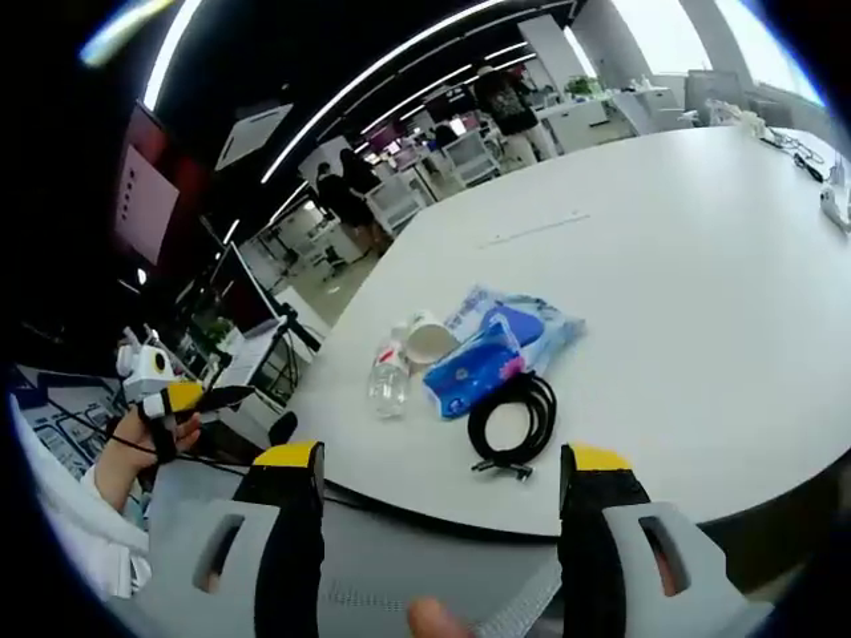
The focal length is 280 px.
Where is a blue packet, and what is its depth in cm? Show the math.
Pixel: (488, 358)
Opposite edges: (435, 397), (515, 337)
Size in the image = √((515 - 435)² + (397 - 337)²) = 100 px
Actual size ≈ 13.5 cm
Depth = focal length × actual size / size in the image = 280 × 13.5 / 100 = 37.8 cm
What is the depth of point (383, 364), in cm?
43.4
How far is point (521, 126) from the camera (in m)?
2.049
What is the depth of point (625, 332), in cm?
29.5
